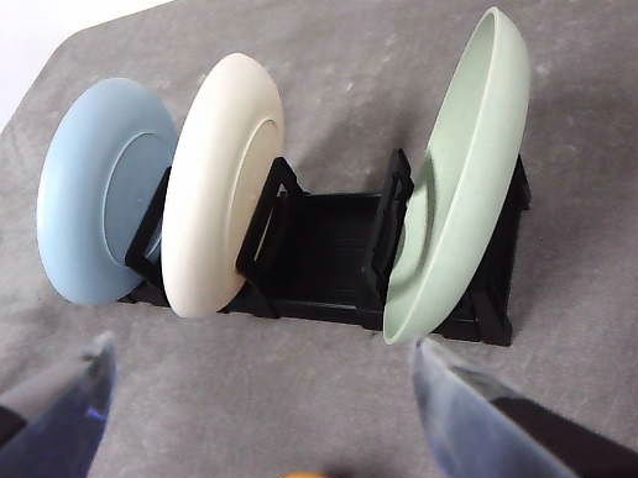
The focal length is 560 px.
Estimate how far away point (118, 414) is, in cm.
48.7
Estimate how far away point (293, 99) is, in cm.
60.2
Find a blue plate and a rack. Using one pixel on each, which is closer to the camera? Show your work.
Blue plate: pixel (95, 192), depth ≈ 42.2 cm
Rack: pixel (325, 255), depth ≈ 46.5 cm
Compare the depths: 42.2 < 46.5
Answer: blue plate
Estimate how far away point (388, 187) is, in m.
0.39
